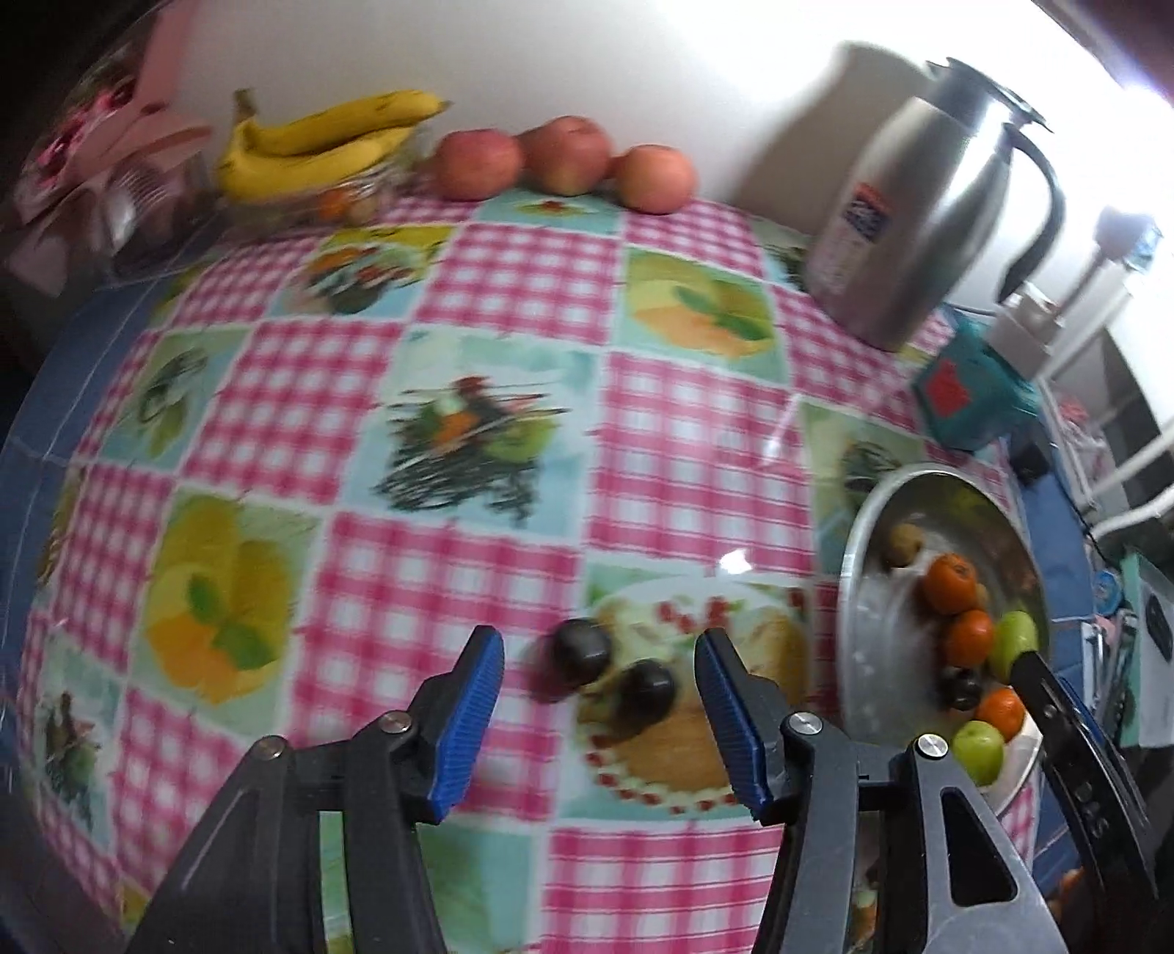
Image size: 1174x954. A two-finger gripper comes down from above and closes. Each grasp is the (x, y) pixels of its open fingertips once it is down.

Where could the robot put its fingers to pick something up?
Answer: [[554, 713], [594, 592]]

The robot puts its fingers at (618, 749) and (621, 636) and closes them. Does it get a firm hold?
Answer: No

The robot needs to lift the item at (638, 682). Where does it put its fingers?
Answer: [[641, 749], [641, 637]]

